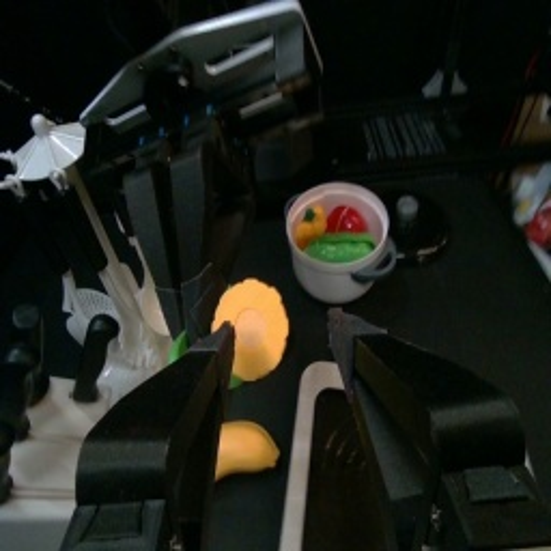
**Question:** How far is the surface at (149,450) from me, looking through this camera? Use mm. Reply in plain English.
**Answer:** The distance from the camera to the surface at (149,450) is 70 mm.

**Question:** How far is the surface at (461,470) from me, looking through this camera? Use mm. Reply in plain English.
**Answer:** The distance from the camera to the surface at (461,470) is 71 mm.

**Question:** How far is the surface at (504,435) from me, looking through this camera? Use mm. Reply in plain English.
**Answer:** The distance from the camera to the surface at (504,435) is 72 mm.

